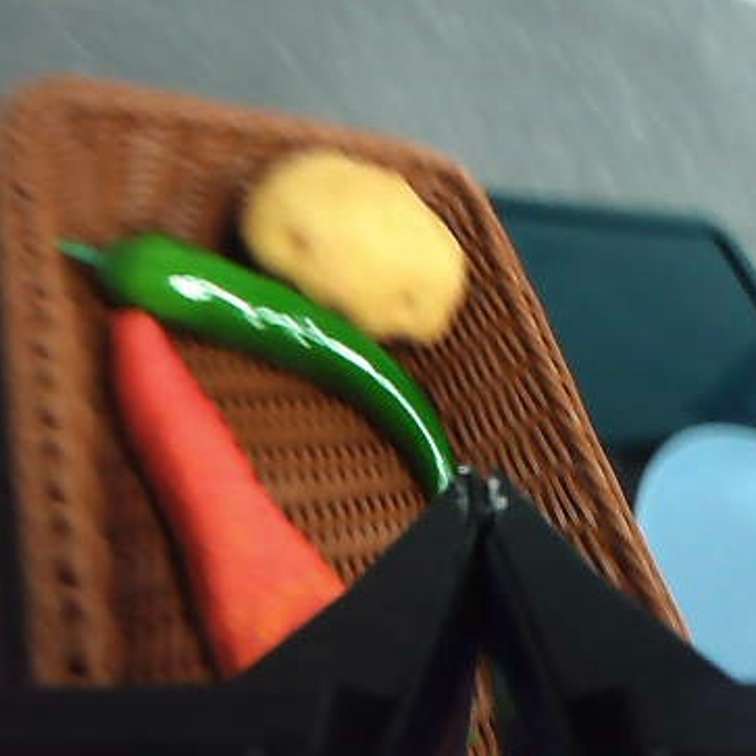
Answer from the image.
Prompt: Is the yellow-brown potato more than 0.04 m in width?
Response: Yep.

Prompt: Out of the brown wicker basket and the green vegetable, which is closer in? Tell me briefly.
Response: Should be the brown wicker basket.

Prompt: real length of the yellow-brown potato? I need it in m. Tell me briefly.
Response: It comes to about 0.093 m.

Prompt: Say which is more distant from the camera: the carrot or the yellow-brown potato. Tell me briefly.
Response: The yellow-brown potato is the more distant one.

